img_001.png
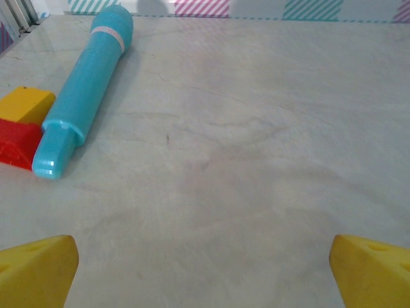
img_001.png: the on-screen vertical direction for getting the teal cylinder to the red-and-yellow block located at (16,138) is down
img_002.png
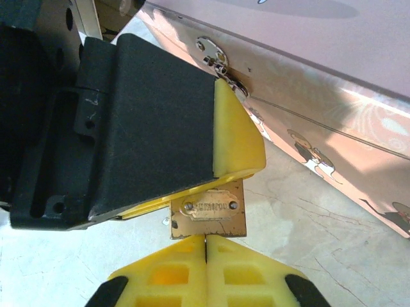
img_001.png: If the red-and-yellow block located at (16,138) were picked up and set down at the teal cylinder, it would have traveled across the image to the right.
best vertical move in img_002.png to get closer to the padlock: up
